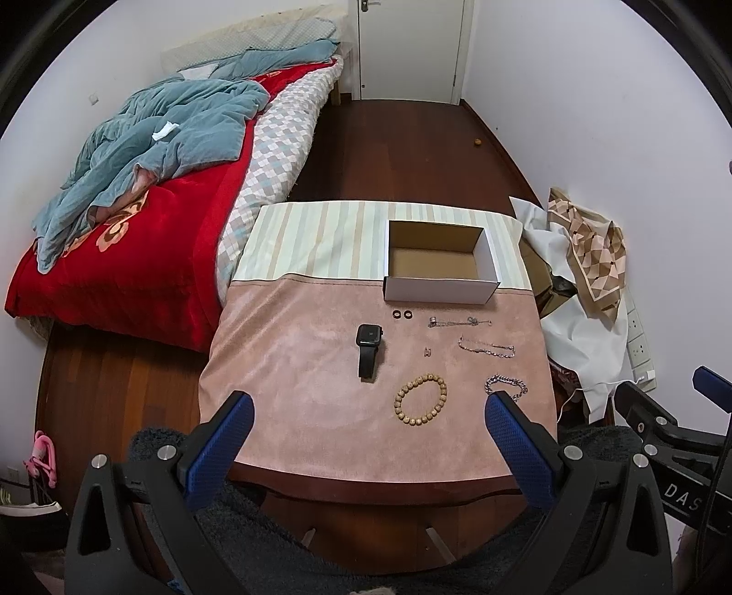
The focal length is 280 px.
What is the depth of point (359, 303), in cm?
46.3
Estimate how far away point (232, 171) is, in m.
0.583
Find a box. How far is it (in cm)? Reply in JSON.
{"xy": [443, 263], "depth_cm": 49.9}
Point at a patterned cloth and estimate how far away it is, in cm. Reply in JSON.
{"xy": [286, 125], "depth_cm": 75.3}
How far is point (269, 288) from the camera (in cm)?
46.9
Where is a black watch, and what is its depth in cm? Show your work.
Pixel: (369, 333)
Edge pixels: (361, 378), (371, 324)
Apparent size = √((371 − 361)² + (378 − 324)²) = 55 px
Real size ≈ 7.7 cm
Depth = focal length × real size ÷ apparent size = 280 × 7.7 ÷ 55 = 39.2 cm
